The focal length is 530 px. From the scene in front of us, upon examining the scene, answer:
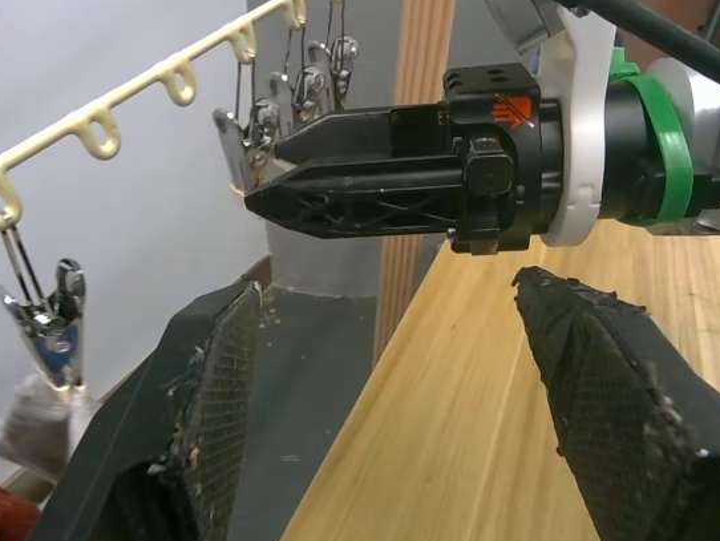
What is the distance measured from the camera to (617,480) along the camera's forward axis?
0.229ft

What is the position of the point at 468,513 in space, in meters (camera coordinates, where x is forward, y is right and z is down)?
(0.303, 0.062, 0.139)

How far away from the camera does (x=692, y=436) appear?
5.8 cm

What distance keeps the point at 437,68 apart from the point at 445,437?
330 mm

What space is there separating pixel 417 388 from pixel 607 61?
0.273m

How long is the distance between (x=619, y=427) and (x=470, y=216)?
95 mm

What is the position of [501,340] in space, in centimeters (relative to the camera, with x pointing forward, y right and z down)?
(41.6, 11.2, 5.5)

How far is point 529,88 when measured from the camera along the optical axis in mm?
154

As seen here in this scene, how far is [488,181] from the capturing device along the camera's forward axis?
0.479 ft

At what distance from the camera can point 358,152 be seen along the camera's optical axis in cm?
19.2

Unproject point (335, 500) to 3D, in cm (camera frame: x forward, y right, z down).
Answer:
(30.8, -1.4, 13.4)

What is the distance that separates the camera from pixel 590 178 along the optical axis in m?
0.155

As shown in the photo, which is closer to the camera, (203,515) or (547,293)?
(203,515)

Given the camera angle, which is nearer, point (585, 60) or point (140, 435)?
point (140, 435)

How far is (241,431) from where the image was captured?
0.271ft

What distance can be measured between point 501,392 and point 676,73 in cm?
25.8

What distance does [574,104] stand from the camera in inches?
5.88

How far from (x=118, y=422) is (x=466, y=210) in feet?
0.384

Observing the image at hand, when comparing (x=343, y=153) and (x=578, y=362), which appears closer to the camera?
(x=578, y=362)

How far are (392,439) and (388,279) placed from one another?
30.6cm

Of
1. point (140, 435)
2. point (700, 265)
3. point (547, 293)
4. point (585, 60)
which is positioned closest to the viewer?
point (140, 435)

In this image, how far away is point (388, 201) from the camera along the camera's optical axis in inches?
5.98

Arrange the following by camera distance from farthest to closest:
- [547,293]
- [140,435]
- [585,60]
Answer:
[585,60] > [547,293] > [140,435]
